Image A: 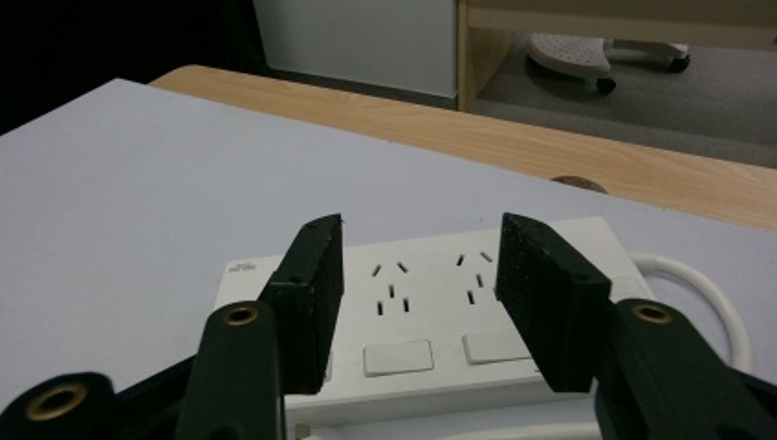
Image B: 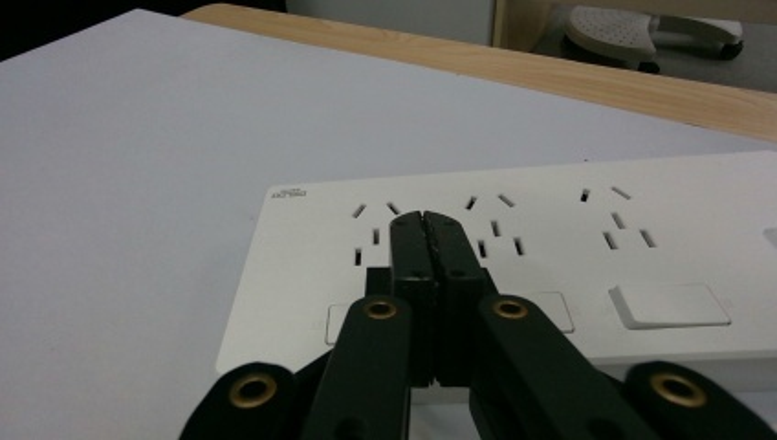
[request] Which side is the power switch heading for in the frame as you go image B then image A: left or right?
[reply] Left
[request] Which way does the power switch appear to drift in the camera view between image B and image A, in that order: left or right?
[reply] Left
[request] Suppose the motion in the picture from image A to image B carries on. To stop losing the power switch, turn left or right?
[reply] Right
